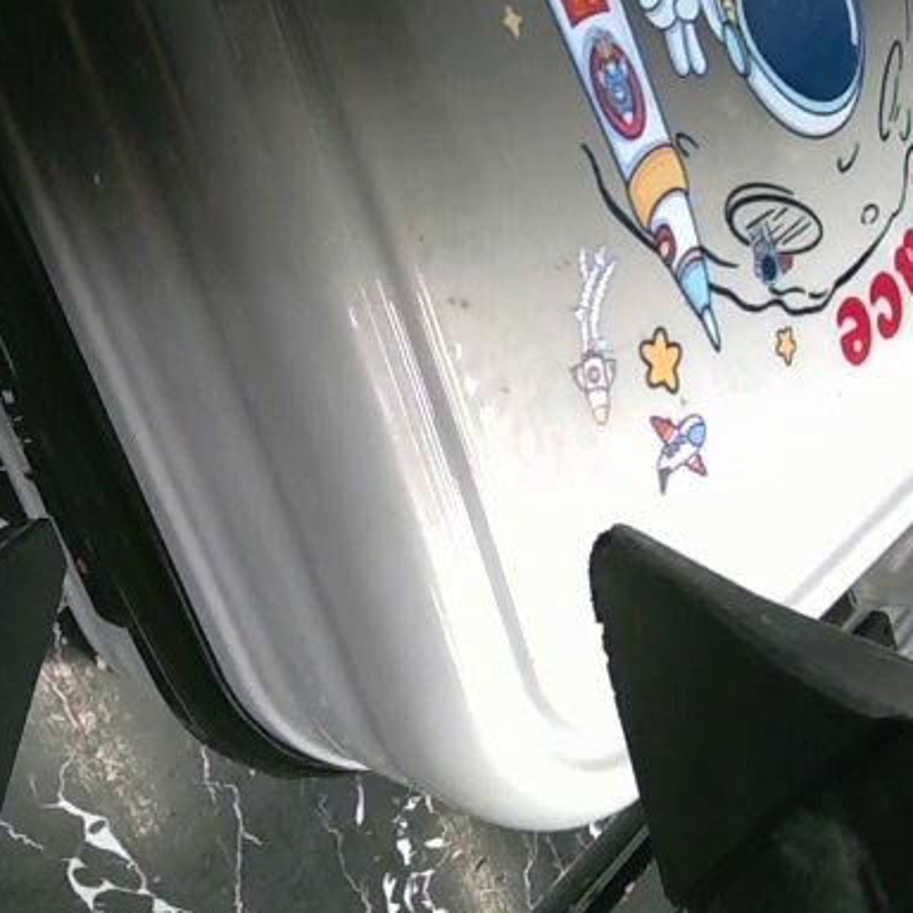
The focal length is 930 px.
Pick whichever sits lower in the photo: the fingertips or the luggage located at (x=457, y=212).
the fingertips
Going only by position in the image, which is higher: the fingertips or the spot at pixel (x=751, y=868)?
the fingertips
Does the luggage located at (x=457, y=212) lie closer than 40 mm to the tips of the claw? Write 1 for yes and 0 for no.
0
